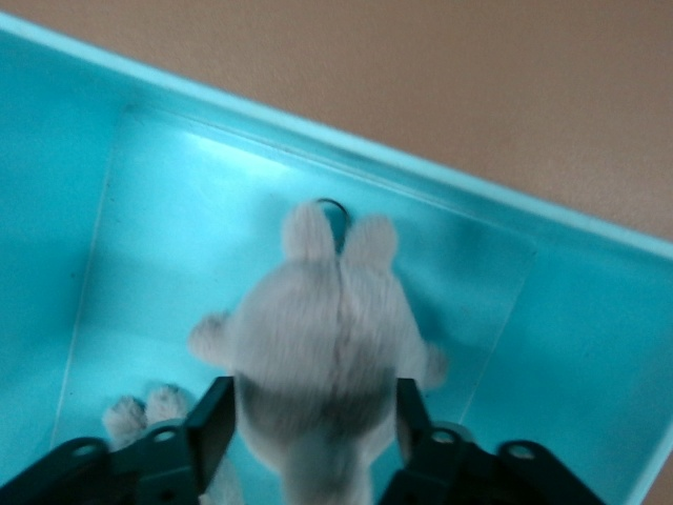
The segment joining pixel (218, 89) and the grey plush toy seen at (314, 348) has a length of 13.3 cm.
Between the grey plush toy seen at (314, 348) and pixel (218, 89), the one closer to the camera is the grey plush toy seen at (314, 348).
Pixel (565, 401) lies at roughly 16.2 cm from the camera.
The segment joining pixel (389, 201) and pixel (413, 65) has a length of 6.4 cm.
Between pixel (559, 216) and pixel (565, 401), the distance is 9.9 cm.
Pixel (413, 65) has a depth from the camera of 19.0 cm.
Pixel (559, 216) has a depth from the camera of 10.0 cm.
